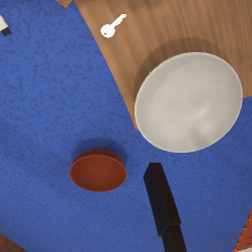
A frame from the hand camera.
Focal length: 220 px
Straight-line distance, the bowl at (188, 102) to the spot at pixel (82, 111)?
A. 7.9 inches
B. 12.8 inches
A
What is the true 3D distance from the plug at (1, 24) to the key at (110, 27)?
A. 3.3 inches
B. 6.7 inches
B
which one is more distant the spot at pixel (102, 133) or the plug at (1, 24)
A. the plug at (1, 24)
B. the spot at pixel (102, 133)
B
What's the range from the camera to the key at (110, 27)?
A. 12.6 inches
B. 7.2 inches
A
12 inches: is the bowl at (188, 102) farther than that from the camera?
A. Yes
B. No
A
